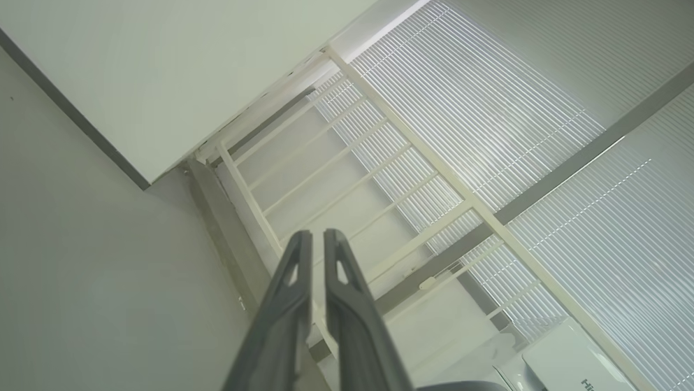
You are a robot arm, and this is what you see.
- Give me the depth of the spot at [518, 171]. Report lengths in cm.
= 132.8
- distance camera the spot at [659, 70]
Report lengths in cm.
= 129.6
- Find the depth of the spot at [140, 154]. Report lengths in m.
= 1.303
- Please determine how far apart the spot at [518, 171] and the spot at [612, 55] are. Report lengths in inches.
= 24.9
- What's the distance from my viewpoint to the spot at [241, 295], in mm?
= 1420
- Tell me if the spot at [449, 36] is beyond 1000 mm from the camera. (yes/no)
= yes
